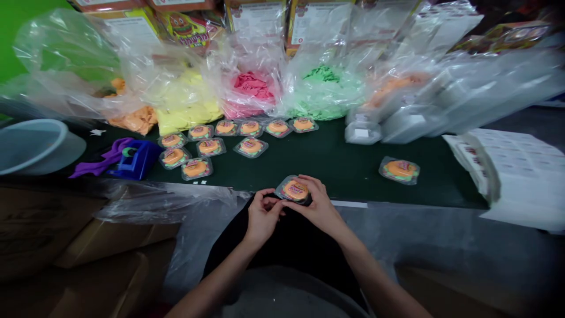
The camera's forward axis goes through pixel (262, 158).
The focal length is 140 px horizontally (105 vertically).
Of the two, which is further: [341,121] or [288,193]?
[341,121]

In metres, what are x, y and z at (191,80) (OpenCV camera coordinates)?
(-0.306, -0.444, 0.590)

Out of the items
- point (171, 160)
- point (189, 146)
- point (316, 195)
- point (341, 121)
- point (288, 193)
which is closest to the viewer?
point (316, 195)

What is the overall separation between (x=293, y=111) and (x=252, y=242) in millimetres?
517

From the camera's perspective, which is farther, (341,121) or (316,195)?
(341,121)

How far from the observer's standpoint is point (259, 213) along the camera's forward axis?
301 mm

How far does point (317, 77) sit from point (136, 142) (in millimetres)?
712

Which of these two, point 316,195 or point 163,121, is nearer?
point 316,195

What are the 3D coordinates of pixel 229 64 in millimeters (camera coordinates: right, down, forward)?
(-115, -422, 468)

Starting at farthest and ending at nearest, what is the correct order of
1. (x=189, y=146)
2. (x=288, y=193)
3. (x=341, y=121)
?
(x=341, y=121) > (x=189, y=146) > (x=288, y=193)

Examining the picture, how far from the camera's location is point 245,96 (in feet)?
1.348

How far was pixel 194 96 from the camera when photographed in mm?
449

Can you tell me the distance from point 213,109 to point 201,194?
1.970 ft

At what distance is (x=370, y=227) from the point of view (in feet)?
3.044

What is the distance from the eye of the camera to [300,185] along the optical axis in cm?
33.4

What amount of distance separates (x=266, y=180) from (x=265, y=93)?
42.2 centimetres

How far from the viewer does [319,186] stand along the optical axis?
1.043ft

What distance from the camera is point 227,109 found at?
50.3cm

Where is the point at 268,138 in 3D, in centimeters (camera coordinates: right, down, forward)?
(2.1, -9.0, 47.8)

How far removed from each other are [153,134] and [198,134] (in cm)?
21.7

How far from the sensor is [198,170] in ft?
1.257

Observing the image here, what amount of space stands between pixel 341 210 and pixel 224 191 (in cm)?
84.4

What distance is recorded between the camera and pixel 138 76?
0.387 m
